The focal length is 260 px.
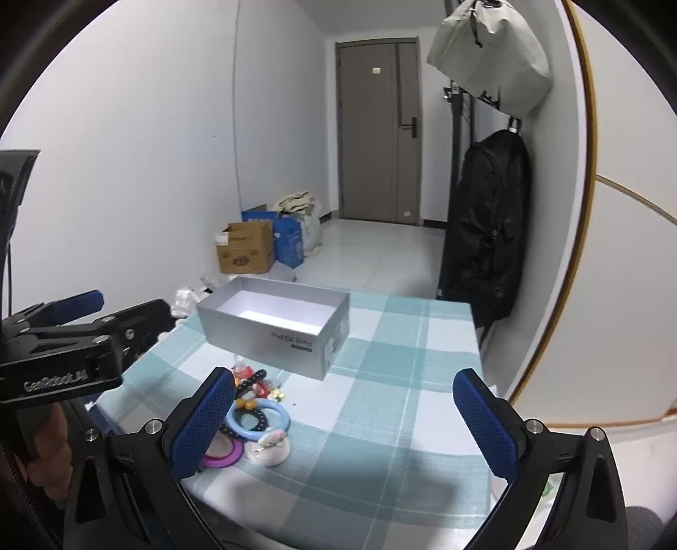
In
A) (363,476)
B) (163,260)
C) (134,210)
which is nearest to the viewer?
(363,476)

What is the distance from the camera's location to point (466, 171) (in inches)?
19.68

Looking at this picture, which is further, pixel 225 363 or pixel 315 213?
pixel 315 213

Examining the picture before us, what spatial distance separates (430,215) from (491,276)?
2.108 meters

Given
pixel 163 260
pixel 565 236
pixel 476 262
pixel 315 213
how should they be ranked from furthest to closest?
pixel 315 213
pixel 163 260
pixel 476 262
pixel 565 236

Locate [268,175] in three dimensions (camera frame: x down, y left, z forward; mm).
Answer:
(-791, 510, 1564)

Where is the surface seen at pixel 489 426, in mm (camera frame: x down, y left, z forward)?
(44, -47, 68)

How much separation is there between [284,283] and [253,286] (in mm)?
58

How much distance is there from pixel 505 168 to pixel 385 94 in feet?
7.426

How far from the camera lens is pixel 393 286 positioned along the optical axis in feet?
4.493

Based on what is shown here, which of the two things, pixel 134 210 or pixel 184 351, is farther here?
pixel 134 210

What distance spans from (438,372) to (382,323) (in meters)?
0.117

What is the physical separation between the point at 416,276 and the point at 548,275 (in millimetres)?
1138

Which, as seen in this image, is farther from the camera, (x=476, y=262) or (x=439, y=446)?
(x=476, y=262)

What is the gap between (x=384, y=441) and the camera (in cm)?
20.6

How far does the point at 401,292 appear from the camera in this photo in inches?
51.77

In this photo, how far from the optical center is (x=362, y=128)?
2.176 meters

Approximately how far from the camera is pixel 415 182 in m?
2.276

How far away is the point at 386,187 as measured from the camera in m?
2.394

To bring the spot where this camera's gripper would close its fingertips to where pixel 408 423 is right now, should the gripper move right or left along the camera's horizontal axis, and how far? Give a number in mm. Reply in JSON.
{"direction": "right", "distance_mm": 59}

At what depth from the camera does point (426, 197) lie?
230.8 centimetres

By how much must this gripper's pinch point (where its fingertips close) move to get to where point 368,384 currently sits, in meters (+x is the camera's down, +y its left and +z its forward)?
(0.062, -0.024, 0.142)

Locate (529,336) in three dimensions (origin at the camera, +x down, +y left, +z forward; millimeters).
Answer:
(80, -343, 396)

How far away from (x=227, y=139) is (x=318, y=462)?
1482 mm

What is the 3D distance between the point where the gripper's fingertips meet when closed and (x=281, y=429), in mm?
122

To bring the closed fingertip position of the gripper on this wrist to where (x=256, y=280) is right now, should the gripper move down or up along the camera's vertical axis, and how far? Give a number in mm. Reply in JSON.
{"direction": "up", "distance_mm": 57}

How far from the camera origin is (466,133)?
1151 millimetres
